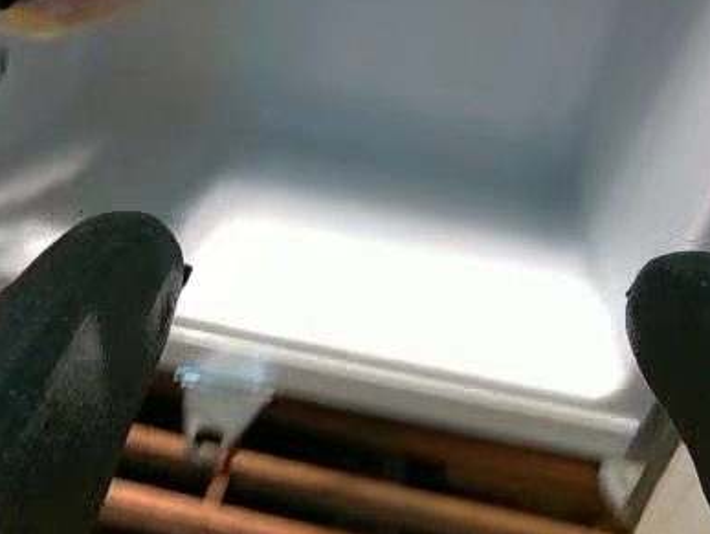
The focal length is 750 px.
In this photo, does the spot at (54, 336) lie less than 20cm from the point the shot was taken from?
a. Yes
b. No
a
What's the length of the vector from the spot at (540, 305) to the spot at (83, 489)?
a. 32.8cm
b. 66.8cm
a
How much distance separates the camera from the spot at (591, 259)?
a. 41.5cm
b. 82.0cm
a
